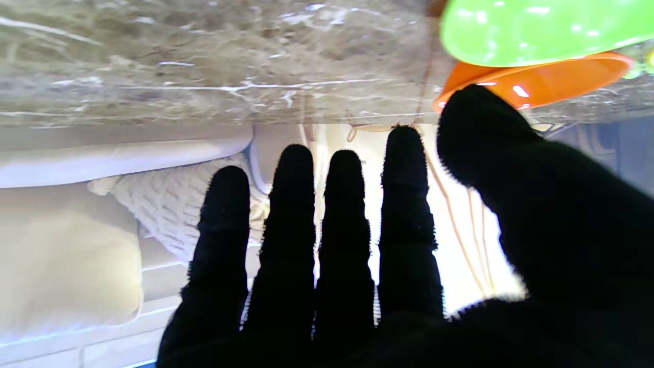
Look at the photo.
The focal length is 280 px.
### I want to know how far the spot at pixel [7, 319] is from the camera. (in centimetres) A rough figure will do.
About 32 cm.

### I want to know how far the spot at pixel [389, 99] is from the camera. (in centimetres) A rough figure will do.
About 38 cm.

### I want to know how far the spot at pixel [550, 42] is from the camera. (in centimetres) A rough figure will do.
About 17 cm.

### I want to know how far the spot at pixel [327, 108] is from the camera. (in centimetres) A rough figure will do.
About 39 cm.

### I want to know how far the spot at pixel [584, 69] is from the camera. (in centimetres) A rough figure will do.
About 24 cm.

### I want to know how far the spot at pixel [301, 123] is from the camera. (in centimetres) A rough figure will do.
About 47 cm.

